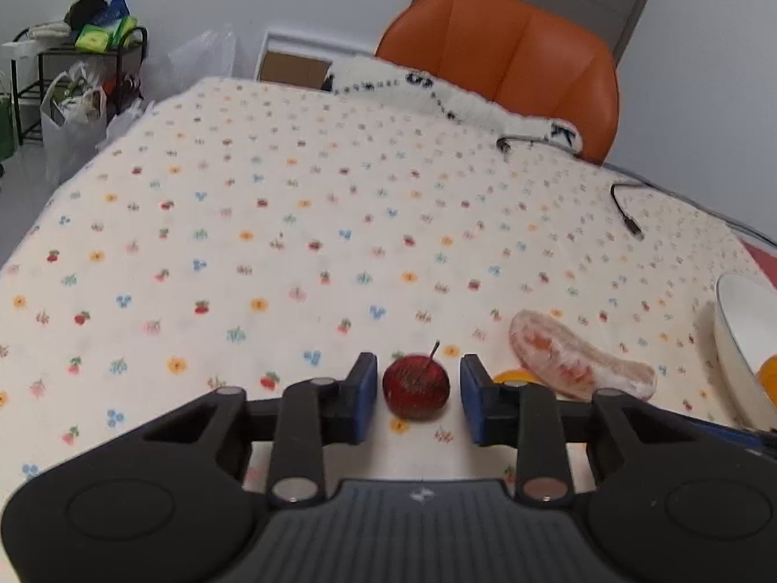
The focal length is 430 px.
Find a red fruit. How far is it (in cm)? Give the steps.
Pixel: (417, 386)
Edges: (416, 354), (416, 419)
Size in pixels = 419 - 354 = 65 px
Real size ≈ 2.5 cm
Depth = focal length · real size / size in pixels = 430 · 2.5 / 65 = 16.5 cm
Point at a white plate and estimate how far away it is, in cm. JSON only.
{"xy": [754, 324], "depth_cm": 28.8}
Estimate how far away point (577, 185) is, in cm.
41.2
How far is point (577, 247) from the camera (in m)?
0.31
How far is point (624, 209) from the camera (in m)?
0.41
